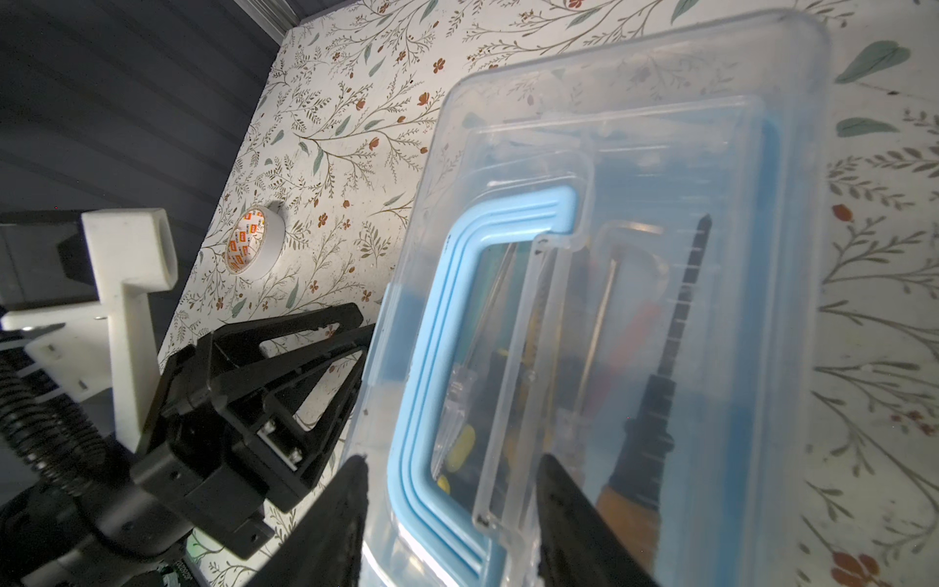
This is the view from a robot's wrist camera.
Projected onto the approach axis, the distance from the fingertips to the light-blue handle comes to 64 millimeters.
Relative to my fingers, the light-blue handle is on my right.
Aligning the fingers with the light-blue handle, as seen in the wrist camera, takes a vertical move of 52 millimeters up.
